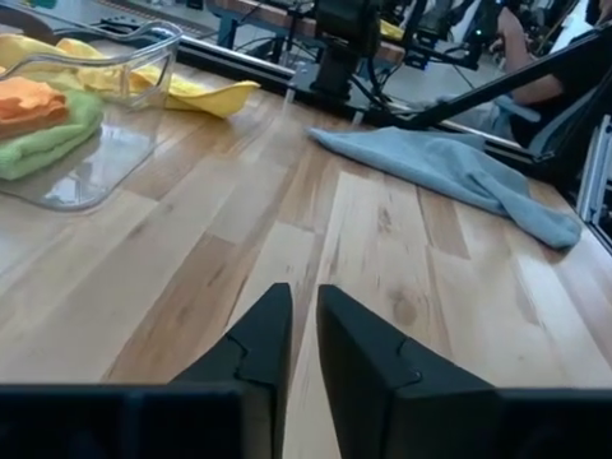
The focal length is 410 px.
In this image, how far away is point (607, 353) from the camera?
32.9cm

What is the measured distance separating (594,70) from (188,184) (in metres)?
0.56

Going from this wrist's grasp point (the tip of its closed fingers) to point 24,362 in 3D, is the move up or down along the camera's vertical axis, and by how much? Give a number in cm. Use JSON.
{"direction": "down", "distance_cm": 4.2}

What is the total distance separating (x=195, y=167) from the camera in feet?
1.25

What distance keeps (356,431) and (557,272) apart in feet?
1.37

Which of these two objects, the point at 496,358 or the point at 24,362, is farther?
the point at 496,358

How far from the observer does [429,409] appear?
4.9 cm

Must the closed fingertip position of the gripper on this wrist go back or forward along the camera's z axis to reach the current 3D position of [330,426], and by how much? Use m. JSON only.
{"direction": "forward", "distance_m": 0.096}

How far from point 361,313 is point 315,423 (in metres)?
0.14

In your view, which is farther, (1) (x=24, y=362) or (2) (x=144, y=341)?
(2) (x=144, y=341)

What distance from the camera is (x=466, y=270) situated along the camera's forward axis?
14.59 inches

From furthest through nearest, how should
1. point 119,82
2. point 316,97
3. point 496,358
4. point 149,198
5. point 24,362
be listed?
1. point 316,97
2. point 149,198
3. point 496,358
4. point 119,82
5. point 24,362

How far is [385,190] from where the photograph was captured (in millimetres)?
462

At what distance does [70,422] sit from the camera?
3.2cm

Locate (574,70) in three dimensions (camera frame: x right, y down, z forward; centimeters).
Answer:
(36.1, -21.4, 58.4)

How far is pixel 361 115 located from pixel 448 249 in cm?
30.5

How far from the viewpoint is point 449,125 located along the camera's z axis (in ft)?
2.19

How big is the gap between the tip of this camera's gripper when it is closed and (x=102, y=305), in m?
0.16

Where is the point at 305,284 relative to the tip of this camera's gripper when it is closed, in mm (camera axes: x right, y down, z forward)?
(-2, 19, 179)

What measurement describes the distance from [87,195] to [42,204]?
3.2cm

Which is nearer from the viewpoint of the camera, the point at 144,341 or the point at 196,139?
the point at 144,341

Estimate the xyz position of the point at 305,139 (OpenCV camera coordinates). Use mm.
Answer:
(-2, -112, 520)

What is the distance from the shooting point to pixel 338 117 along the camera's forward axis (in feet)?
2.07

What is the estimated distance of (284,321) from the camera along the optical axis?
0.08m

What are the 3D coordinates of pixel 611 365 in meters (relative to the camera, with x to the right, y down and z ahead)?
(0.223, 0.100, 0.318)

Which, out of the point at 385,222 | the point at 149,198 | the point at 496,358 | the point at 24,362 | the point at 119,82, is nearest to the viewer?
the point at 24,362

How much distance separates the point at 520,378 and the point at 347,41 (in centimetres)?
50.1
